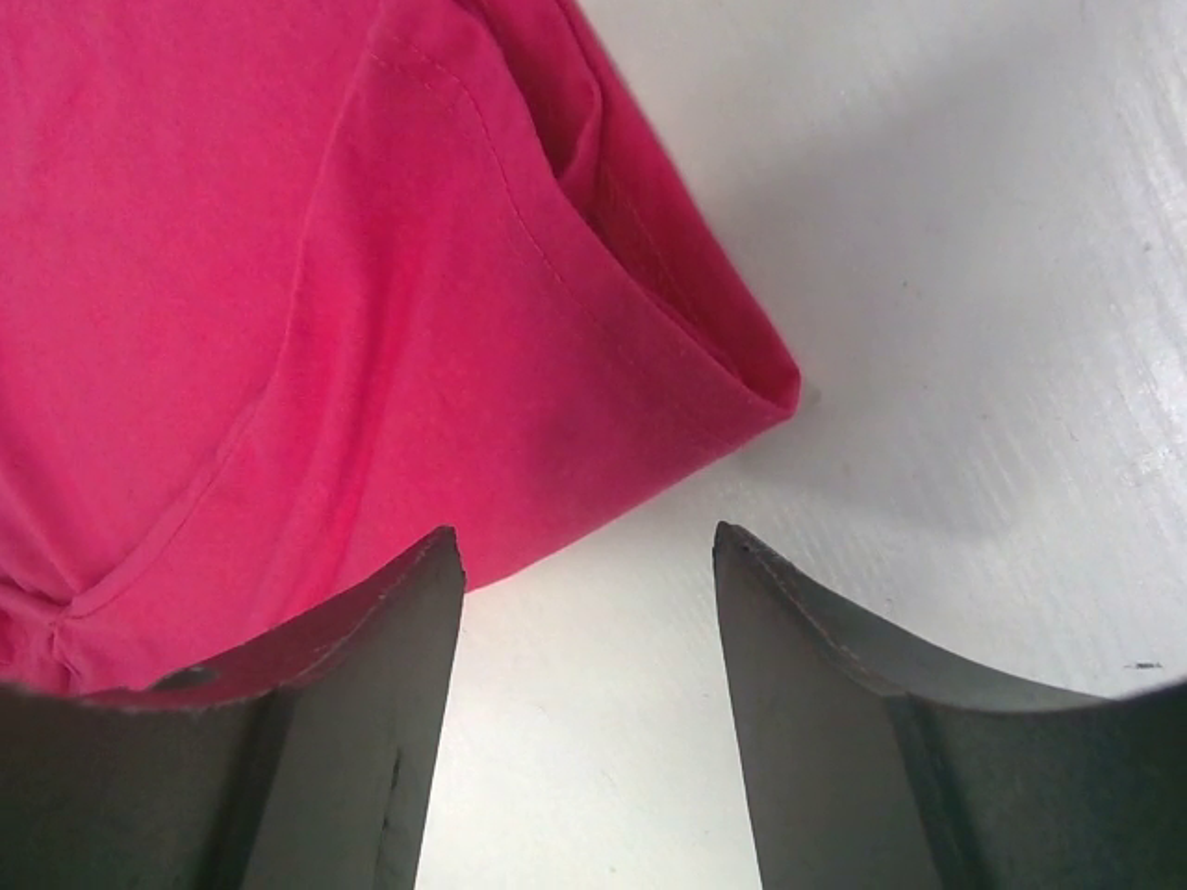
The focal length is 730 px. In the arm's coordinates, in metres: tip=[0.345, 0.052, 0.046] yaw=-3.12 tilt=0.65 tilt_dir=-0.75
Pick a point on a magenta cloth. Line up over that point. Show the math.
Magenta cloth: pixel (364, 273)
Where the gripper would land: (643, 486)
Error right in the image ≈ -0.079 m
Error up in the image ≈ 0.043 m
Image right, in the arm's axes = (cos(yaw), sin(yaw)) = (cos(-3.12), sin(-3.12)) = (-1.000, -0.022)
Image up, in the arm's axes = (-sin(yaw), cos(yaw)) = (0.022, -1.000)
Move = error right · image right + error up · image up = -0.079 · (-1.000, -0.022) + 0.043 · (0.022, -1.000) = (0.080, -0.041) m
Goal = tip + move = (0.345, 0.052) + (0.080, -0.041) = (0.425, 0.011) m
Length of the move = √(0.080² + (-0.041)²) = 0.090 m
Lined up before the move (within 0.02 m)? 0.090 ≥ 0.02, so no
